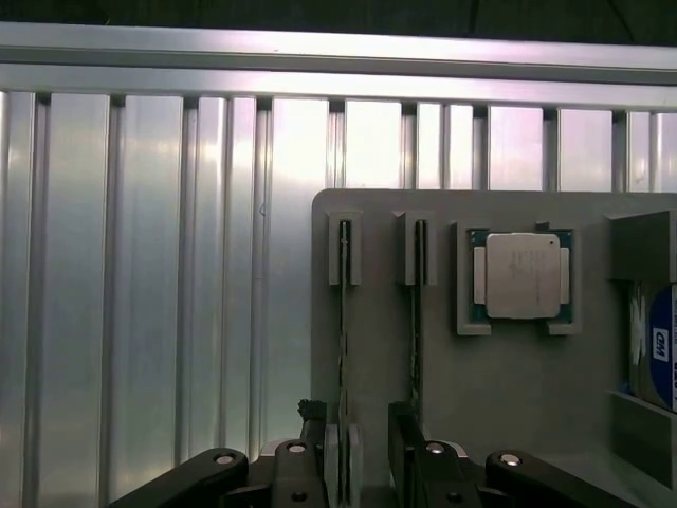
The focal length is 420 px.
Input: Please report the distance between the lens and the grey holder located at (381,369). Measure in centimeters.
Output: 21.8 cm
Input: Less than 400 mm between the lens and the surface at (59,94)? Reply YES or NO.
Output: YES
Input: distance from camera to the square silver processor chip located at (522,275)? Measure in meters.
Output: 0.208 m
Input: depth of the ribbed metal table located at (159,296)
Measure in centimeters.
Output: 22.3 cm
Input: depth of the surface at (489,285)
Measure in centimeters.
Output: 20.7 cm
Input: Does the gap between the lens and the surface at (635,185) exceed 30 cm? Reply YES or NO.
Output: NO
